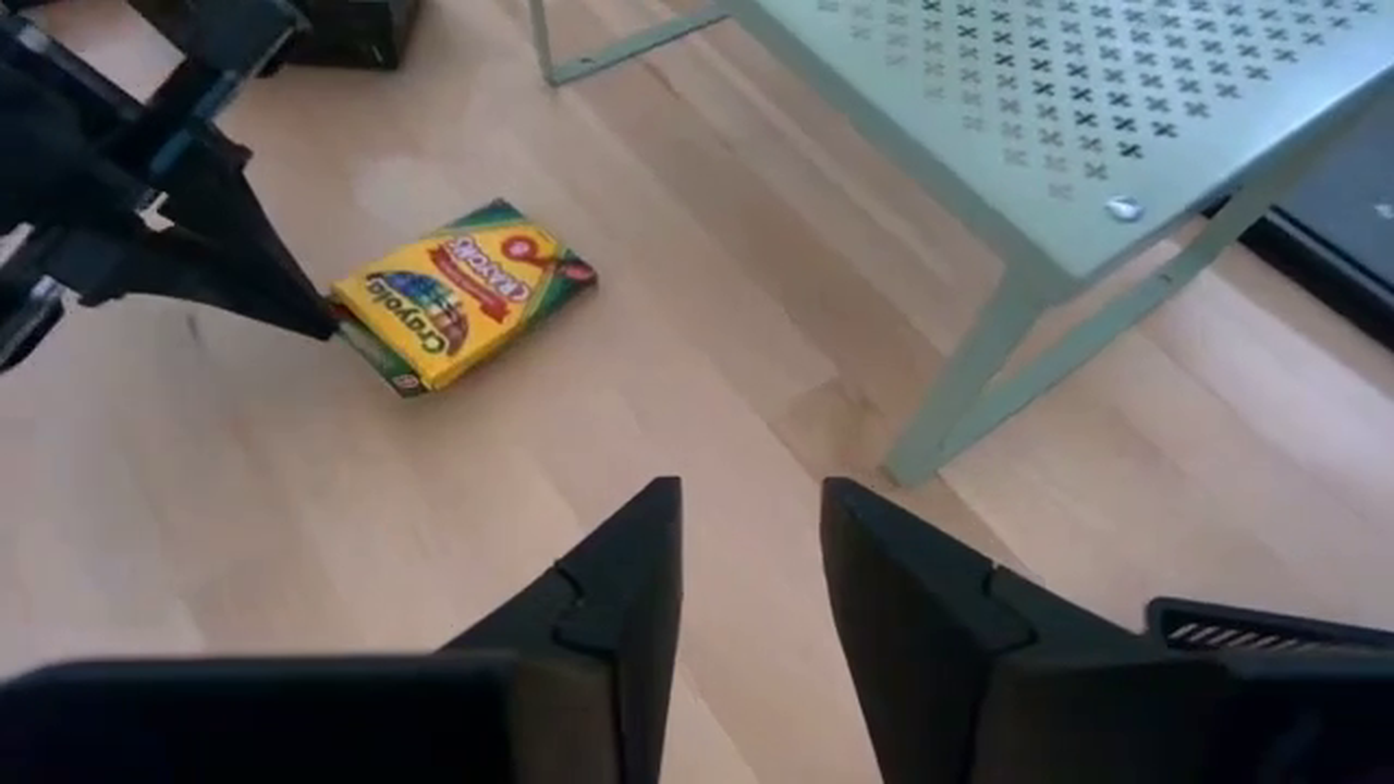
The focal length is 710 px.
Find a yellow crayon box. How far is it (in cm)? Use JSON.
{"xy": [462, 290], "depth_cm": 32.6}
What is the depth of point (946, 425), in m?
0.256
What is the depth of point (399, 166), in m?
0.388
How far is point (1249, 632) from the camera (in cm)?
24.0
